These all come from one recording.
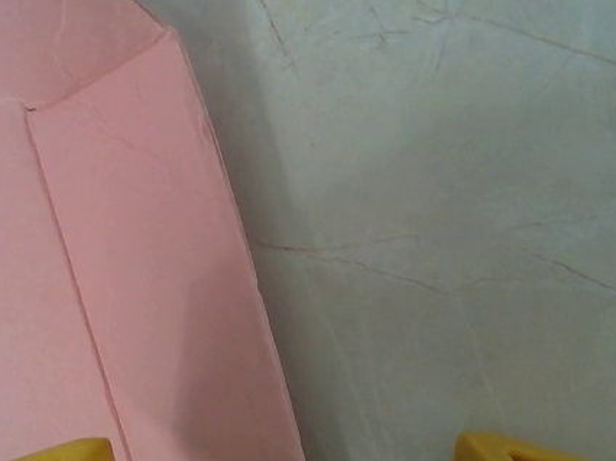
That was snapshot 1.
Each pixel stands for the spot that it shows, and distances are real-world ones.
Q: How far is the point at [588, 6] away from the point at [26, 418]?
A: 0.127 m
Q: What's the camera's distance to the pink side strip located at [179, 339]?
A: 0.105 m
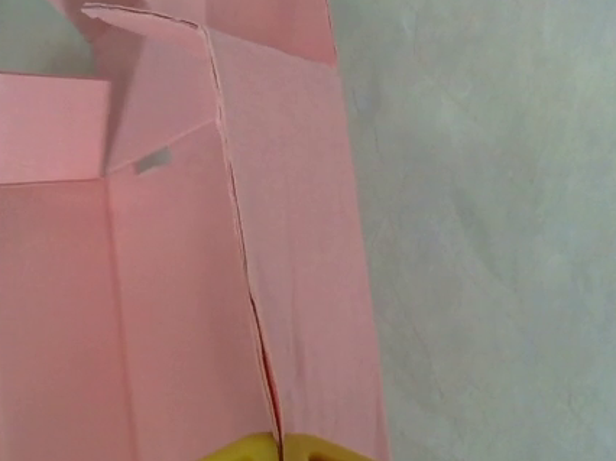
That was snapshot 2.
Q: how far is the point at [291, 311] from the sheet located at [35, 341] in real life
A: 0.102 m
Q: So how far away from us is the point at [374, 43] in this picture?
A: 0.242 m
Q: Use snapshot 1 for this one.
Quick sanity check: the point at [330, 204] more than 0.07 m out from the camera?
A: yes
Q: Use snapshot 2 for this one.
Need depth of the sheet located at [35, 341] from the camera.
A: 0.168 m
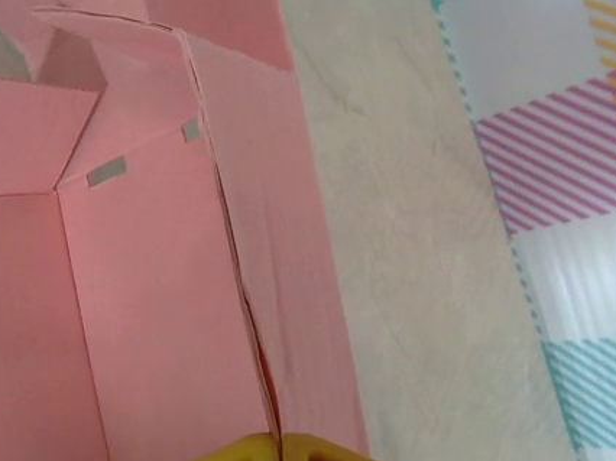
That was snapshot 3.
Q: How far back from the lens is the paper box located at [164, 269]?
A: 0.162 m
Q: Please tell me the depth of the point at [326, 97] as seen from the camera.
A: 0.292 m
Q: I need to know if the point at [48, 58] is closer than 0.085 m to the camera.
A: no
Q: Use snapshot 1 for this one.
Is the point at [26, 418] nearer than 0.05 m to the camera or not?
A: no
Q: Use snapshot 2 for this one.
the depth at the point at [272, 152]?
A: 0.112 m
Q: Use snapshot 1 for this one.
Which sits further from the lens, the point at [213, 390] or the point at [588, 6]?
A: the point at [213, 390]
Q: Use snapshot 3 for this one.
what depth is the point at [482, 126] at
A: 0.420 m
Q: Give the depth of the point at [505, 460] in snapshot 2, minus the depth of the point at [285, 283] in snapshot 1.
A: 0.139 m
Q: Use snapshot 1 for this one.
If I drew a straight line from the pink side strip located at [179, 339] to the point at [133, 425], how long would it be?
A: 0.022 m
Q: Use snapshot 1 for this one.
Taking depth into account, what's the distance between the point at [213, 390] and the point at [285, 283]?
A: 0.026 m
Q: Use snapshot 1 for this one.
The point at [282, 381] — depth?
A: 0.101 m
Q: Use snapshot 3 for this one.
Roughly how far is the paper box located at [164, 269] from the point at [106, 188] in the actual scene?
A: 0.032 m
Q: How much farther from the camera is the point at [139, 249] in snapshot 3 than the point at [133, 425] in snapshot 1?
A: 0.056 m
